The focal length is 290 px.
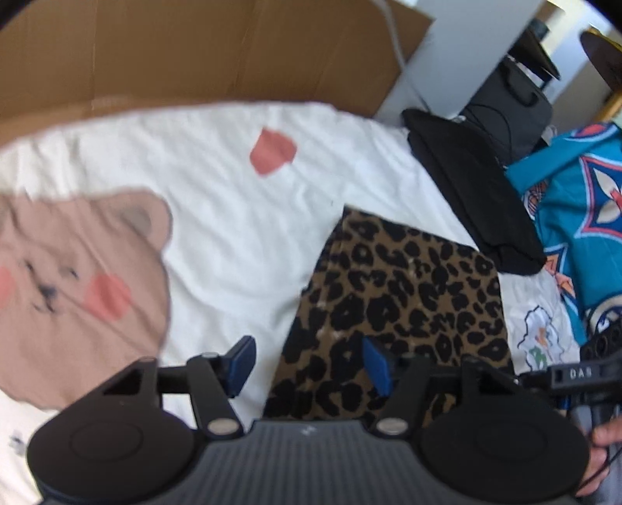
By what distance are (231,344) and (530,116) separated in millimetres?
974

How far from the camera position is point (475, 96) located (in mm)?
562

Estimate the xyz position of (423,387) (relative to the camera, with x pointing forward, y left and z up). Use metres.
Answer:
(0.074, -0.034, -0.034)

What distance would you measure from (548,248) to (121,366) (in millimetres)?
687

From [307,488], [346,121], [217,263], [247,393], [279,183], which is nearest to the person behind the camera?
[307,488]

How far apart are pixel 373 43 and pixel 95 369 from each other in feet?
1.521

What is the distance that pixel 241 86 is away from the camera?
330 mm

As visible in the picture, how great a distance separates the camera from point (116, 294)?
0.163m

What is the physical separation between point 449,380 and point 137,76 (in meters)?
0.447

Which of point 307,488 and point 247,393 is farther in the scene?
point 247,393

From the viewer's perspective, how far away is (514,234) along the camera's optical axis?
0.344 metres

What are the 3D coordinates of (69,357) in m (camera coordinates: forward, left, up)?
(0.131, 0.154, -0.055)

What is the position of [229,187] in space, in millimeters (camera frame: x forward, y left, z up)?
(244, 71, 77)

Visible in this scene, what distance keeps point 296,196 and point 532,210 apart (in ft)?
1.718

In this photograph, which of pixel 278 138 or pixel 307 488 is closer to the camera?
pixel 307 488

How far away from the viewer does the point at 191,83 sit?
0.997 feet

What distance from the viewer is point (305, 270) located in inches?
9.01

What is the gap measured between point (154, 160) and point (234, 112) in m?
0.125

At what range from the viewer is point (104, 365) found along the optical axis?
14.0 centimetres

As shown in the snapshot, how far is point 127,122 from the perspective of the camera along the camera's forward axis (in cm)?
23.9

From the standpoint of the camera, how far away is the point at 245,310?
19.4 centimetres

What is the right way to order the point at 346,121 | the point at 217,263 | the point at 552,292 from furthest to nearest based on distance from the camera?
1. the point at 552,292
2. the point at 346,121
3. the point at 217,263

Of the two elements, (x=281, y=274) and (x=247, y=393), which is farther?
(x=281, y=274)
